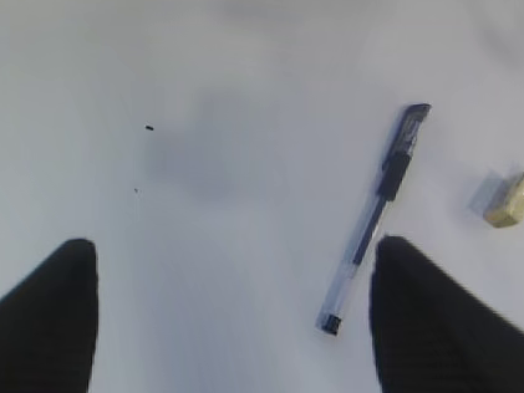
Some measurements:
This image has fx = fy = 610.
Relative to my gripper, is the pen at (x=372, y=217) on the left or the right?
right
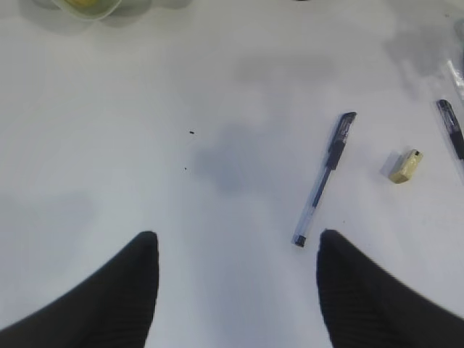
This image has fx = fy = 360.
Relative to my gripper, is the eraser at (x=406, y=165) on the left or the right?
right
